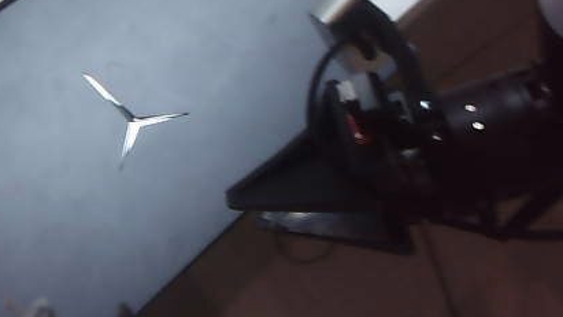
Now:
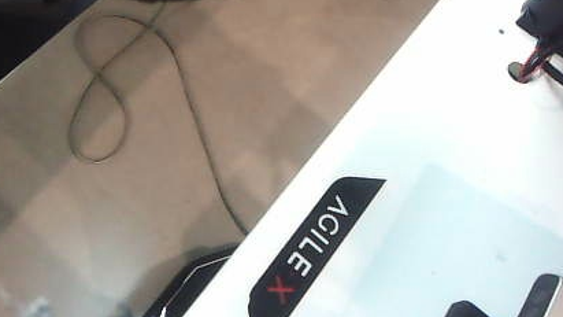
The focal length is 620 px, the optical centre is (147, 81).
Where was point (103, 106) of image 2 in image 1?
hidden
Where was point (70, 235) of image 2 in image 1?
out of view
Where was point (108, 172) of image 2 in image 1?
[318, 276]
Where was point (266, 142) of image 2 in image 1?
[509, 257]
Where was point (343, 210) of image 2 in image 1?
out of view
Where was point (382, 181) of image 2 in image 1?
out of view
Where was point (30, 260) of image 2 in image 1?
out of view
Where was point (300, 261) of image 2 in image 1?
out of view
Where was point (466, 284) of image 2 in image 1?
out of view
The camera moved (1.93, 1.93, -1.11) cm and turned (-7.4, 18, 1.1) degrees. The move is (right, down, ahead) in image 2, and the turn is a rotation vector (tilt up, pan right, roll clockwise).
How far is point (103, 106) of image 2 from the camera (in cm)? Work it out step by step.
Match in image 1: hidden, so can't triangulate
Estimated depth ≈ 123.8 cm
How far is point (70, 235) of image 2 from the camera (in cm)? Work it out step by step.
Match in image 1: out of view, so can't triangulate
Estimated depth ≈ 111.5 cm
